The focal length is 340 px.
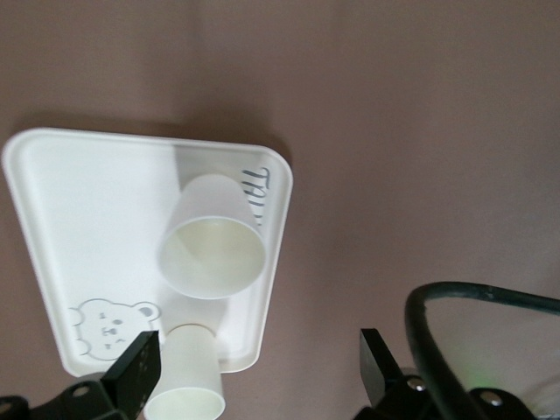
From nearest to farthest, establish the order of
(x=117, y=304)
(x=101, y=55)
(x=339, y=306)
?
1. (x=101, y=55)
2. (x=117, y=304)
3. (x=339, y=306)

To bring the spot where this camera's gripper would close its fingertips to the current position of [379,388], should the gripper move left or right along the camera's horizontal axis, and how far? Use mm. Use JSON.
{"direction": "right", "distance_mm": 45}

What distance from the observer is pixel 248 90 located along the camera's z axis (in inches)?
10.22

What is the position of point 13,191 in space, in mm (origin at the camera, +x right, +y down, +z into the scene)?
(-210, -16, 262)

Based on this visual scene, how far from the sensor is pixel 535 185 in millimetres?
357

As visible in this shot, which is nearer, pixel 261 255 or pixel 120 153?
pixel 261 255

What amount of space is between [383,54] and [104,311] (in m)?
0.363

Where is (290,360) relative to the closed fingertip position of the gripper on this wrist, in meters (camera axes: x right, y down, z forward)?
(0.022, 0.140, 0.290)

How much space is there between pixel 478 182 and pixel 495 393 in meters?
0.296

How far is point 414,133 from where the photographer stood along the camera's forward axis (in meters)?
0.301

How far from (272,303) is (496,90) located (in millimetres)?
305

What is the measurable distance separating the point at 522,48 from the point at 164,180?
0.315 meters

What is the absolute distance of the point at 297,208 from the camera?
326 mm

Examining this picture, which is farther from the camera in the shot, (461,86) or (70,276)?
(70,276)

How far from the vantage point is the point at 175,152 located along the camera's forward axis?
0.898 feet

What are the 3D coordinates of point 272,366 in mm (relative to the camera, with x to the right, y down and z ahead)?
(-13, 210, 457)

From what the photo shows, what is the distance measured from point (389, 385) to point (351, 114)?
8.75 inches

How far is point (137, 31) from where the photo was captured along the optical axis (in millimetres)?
228

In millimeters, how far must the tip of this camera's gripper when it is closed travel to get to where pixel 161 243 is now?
97

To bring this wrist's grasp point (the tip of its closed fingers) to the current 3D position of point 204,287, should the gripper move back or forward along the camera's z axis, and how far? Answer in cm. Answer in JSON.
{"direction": "forward", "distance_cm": 8.6}

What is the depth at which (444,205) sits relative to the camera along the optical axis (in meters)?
0.352

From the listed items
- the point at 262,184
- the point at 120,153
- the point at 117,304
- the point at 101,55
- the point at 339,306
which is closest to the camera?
the point at 101,55

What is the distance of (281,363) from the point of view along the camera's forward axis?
0.457 m

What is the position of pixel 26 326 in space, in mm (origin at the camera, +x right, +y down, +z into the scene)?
(-268, 121, 352)

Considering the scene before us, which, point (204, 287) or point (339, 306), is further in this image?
point (339, 306)

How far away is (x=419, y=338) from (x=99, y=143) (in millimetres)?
258

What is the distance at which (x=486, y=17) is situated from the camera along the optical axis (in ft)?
0.845
